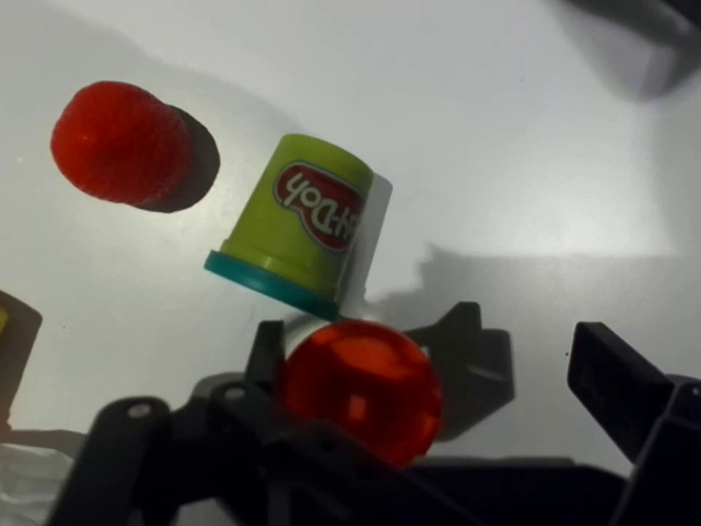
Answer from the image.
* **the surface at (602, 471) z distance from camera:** 9.6 centimeters
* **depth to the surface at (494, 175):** 21.7 centimeters
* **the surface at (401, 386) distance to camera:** 17.4 centimeters
